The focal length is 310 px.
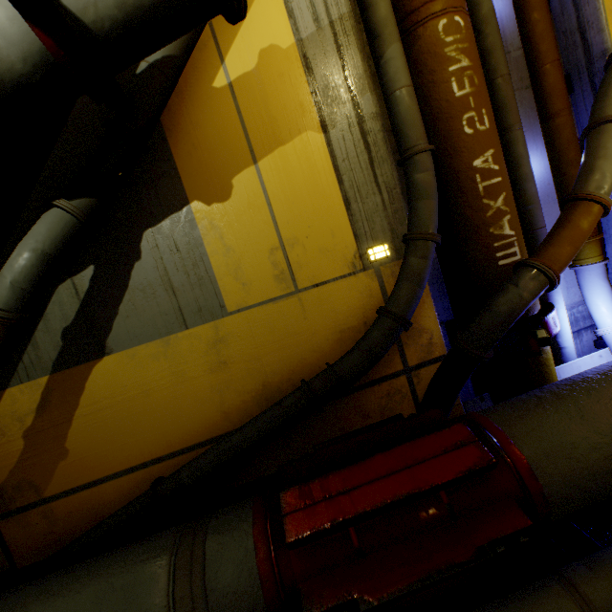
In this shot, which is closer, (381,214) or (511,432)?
(511,432)

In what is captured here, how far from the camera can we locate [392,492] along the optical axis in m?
1.76

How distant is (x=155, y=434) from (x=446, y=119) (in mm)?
3780

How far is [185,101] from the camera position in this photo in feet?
8.52

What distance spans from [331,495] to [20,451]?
9.02 feet

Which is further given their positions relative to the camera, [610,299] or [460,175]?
[610,299]

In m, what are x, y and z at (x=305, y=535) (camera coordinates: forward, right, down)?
(1.68, 0.00, 1.26)

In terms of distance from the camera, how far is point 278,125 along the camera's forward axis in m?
2.69

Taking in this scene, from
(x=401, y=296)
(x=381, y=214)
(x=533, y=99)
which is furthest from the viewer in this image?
(x=533, y=99)

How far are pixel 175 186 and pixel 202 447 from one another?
91.9 inches

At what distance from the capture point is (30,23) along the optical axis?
53.1 inches

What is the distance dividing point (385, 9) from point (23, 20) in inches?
96.9

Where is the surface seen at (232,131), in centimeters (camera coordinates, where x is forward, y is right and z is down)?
(265, -63, -151)

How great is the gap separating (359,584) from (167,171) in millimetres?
3143

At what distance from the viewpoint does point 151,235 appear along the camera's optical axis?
8.66 ft

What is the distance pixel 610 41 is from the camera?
9.73ft

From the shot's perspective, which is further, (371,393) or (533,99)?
(533,99)

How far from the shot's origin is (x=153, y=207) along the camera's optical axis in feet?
8.61

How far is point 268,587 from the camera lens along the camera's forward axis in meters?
1.64

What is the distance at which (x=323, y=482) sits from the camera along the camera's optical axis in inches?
74.7

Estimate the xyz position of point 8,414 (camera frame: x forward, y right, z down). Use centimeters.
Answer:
(262, -255, 93)

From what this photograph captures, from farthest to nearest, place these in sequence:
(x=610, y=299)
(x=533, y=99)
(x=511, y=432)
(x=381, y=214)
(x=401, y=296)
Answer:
(x=533, y=99), (x=610, y=299), (x=381, y=214), (x=401, y=296), (x=511, y=432)

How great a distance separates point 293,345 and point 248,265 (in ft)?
2.75
